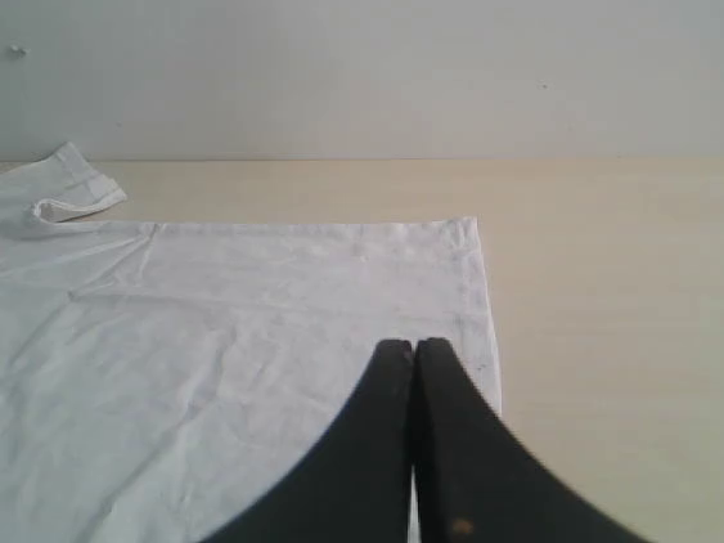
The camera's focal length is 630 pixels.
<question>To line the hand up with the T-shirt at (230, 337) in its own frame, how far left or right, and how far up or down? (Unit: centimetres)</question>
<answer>left: 11.9 cm; down: 15.7 cm</answer>
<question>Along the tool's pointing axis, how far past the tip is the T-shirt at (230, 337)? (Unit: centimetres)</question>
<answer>27.3 cm</answer>
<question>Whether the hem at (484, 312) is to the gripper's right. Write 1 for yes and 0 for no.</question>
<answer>1</answer>
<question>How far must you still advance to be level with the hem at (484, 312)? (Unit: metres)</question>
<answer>0.292 m</answer>
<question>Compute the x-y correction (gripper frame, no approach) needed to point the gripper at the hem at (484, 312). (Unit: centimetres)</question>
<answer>right: 5.4 cm; down: 14.9 cm</answer>
